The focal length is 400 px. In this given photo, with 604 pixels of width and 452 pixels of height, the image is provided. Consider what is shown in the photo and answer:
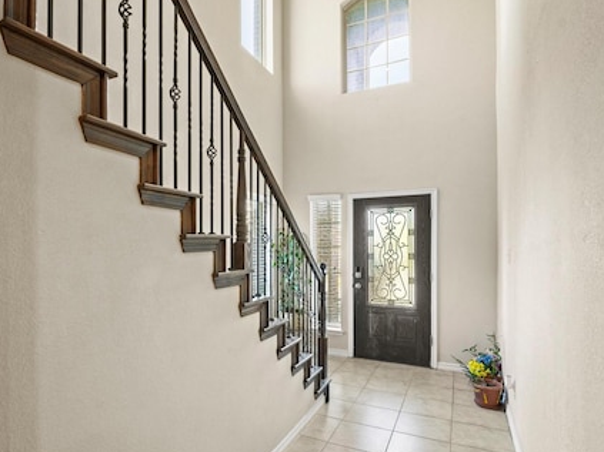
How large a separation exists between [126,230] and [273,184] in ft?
4.14

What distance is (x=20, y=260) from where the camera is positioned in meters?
1.04

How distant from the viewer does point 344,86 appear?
5285 millimetres

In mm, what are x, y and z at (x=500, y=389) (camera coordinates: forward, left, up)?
(3569, -1616, -1364)

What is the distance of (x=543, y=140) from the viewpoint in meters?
1.97

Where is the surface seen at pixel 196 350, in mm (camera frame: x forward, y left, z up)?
(1773, 485, -563)

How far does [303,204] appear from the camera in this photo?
5.27 metres

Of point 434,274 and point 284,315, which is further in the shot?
point 434,274

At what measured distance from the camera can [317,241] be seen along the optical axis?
5.19 meters

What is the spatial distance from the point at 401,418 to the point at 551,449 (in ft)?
5.52

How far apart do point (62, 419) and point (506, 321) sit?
3.42m

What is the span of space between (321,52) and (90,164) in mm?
4643

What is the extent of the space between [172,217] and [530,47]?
207cm

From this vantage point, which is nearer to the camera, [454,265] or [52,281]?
[52,281]

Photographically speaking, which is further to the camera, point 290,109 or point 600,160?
point 290,109

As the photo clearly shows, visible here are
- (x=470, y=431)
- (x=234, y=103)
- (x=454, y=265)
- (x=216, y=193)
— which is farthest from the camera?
(x=454, y=265)

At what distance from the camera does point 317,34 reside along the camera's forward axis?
5.34 meters

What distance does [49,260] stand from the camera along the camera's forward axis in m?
1.12

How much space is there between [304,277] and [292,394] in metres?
0.91

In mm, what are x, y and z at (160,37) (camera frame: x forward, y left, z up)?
(1584, 581, 768)

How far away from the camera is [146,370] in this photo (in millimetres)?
1479

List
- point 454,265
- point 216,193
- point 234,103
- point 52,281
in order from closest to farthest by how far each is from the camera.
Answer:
point 52,281
point 234,103
point 216,193
point 454,265

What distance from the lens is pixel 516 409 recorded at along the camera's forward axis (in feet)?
9.61
